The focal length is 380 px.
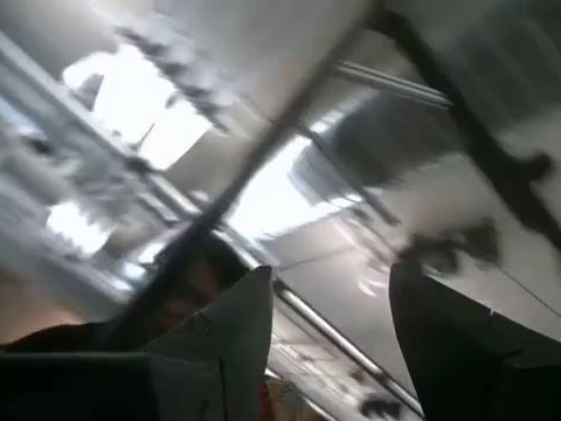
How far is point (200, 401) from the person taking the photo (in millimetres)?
49

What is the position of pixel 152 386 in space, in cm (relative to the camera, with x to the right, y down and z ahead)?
(-1.2, 1.7, 3.7)

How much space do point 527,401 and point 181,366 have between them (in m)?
0.047

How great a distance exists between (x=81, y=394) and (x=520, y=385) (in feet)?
0.185

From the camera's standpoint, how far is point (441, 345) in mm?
75

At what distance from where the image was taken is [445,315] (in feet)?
0.241

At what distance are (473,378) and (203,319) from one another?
49 mm

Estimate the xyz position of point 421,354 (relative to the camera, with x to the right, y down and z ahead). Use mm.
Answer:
(32, 33, 84)

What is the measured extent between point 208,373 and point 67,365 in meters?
0.020

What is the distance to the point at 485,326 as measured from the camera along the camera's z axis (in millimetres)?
67

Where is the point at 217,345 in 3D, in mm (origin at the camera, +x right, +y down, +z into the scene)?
(-10, 22, 62)

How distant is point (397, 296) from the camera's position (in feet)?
0.319

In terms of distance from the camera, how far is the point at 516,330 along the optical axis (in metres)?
0.065

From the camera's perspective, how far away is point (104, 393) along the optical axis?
37 millimetres

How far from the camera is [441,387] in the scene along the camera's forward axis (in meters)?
0.075

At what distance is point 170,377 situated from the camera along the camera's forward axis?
0.040 metres
